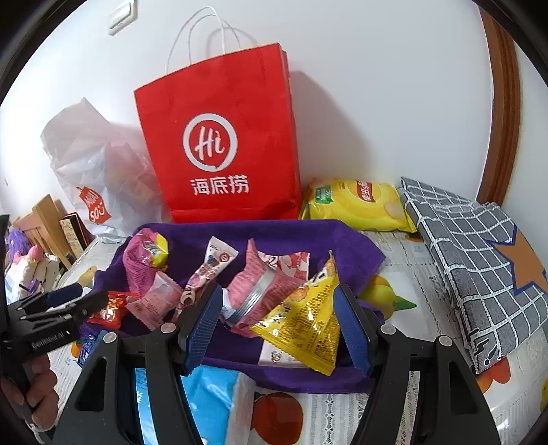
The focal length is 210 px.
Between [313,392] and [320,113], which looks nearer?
[313,392]

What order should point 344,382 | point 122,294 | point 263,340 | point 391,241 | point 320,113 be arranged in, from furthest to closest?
point 320,113 → point 391,241 → point 122,294 → point 263,340 → point 344,382

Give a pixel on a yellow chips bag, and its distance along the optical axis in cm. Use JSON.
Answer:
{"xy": [356, 205], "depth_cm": 30.3}

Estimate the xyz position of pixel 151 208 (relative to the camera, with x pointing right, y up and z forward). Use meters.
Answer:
(-0.235, 0.045, 0.340)

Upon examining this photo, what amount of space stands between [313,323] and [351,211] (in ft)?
0.670

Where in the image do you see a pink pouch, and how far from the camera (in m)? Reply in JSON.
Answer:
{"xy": [260, 291], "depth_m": 0.171}

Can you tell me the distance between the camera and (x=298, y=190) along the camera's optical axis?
0.992 feet

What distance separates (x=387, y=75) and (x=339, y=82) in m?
0.090

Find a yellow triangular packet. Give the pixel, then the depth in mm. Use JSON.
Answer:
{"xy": [305, 322], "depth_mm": 142}

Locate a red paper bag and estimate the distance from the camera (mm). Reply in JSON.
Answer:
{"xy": [219, 144], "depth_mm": 254}

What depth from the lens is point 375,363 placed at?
0.056 m

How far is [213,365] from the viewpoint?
0.133 metres

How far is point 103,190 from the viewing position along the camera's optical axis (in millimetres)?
271

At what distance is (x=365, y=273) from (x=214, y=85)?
28.6cm

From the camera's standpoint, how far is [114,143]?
26.5cm

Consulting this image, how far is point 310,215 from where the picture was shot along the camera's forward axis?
1.016 ft

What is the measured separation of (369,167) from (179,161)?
0.328 meters

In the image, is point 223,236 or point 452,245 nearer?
point 452,245

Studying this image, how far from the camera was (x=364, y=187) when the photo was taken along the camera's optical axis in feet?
1.084

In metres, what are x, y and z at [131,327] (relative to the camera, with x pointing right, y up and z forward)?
(-0.176, -0.113, 0.188)

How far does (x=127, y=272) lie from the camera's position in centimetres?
22.8
